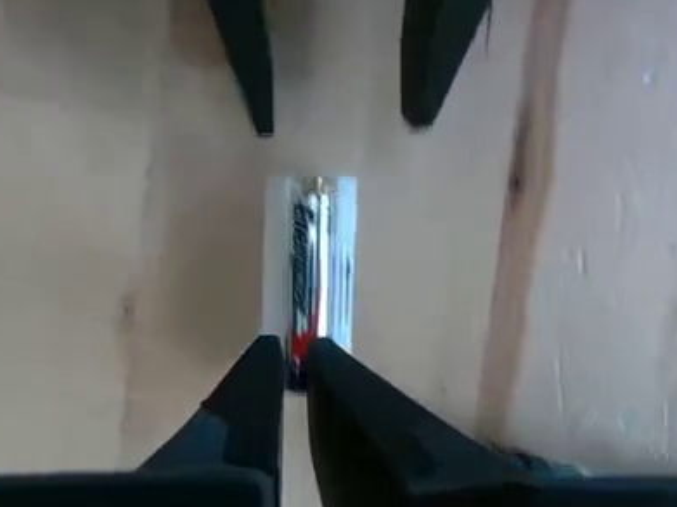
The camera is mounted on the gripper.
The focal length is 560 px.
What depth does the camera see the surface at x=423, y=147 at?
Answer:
14.7 centimeters.
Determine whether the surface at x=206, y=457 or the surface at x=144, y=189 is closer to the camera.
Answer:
The surface at x=206, y=457.
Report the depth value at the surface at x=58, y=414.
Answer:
13.2 centimeters.
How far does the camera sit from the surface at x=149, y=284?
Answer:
13.6 centimeters.
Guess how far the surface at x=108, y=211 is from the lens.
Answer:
13.4 centimeters.
